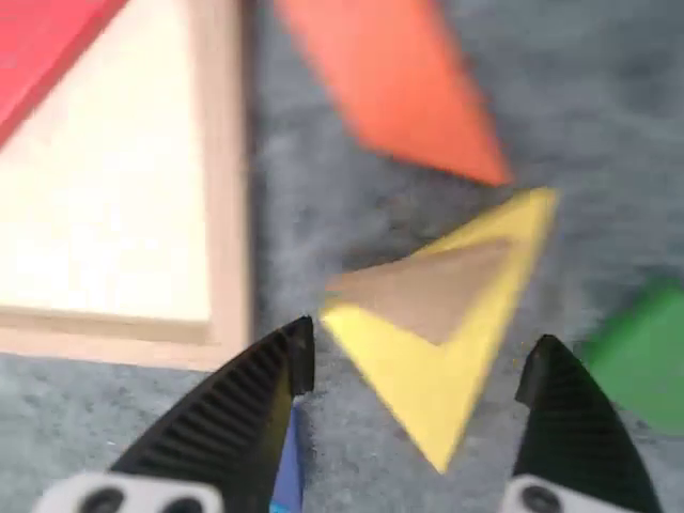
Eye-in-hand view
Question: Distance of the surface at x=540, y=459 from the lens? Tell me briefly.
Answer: The distance between the lens and the surface at x=540, y=459 is 81 mm.

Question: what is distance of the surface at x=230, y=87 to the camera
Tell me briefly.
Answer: The z-distance from the camera to the surface at x=230, y=87 is 108 mm.

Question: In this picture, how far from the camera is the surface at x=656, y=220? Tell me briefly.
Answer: From where the picture was taken, the surface at x=656, y=220 is about 123 mm away.

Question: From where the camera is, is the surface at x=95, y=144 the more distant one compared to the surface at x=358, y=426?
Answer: nope

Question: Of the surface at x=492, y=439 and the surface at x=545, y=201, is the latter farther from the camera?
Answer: nope

